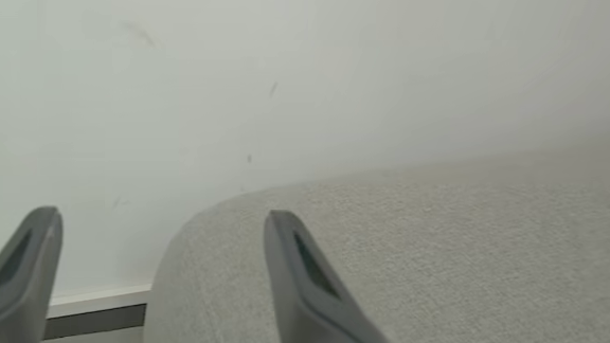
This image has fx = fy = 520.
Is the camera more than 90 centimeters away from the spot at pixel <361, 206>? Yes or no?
No.
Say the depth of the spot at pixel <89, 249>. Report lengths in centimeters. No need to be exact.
Estimated at 65 centimeters.
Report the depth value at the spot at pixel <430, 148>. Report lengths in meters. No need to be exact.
Maybe 0.77 meters.
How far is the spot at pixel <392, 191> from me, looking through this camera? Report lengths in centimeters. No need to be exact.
Roughly 42 centimeters.
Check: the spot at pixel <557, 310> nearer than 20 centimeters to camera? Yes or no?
No.
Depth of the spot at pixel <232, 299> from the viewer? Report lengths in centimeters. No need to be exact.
I'd estimate 33 centimeters.
